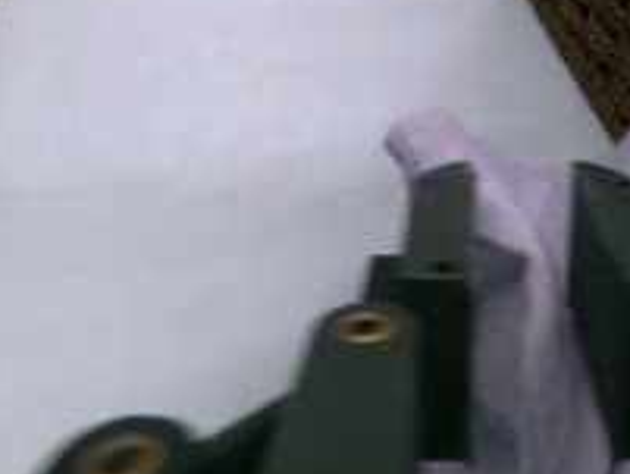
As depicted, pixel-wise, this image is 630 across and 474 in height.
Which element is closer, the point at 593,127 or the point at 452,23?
the point at 593,127

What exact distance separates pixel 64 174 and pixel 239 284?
0.205 ft

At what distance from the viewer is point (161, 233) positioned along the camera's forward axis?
18.4 centimetres

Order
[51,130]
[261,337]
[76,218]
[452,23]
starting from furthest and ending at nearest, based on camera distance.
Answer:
1. [452,23]
2. [51,130]
3. [76,218]
4. [261,337]

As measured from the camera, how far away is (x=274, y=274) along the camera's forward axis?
17.3cm

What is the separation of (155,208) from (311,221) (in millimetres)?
41

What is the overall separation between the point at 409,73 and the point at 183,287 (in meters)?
0.098

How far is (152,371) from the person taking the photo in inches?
6.33

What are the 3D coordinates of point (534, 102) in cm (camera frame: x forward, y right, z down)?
(20.4, 6.9, -4.2)

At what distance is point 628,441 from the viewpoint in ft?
0.248

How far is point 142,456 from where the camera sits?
63mm

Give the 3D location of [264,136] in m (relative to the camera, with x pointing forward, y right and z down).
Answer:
(0.203, -0.014, -0.029)

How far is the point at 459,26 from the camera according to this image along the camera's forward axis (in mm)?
230

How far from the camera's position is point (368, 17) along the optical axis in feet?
0.772

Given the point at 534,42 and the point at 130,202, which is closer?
the point at 130,202

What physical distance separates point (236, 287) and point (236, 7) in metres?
0.116

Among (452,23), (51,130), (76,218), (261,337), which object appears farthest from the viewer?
(452,23)

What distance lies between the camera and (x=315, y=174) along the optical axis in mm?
192

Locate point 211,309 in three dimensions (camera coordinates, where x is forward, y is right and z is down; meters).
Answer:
(0.169, -0.023, 0.017)

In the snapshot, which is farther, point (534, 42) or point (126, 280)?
point (534, 42)

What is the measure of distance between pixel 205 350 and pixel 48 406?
33mm

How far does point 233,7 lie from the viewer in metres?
0.242

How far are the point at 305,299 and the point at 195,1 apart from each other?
13.0 cm
